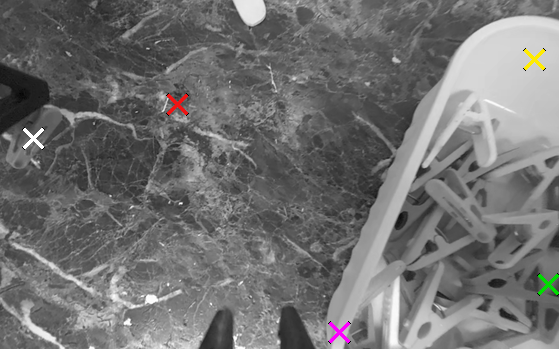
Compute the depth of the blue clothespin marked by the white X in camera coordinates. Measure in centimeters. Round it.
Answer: 19 cm
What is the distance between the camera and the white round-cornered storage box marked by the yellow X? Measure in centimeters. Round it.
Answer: 18 cm
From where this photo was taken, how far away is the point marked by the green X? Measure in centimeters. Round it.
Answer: 21 cm
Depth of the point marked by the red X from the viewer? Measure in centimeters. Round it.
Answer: 22 cm
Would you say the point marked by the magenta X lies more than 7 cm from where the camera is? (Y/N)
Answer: Y
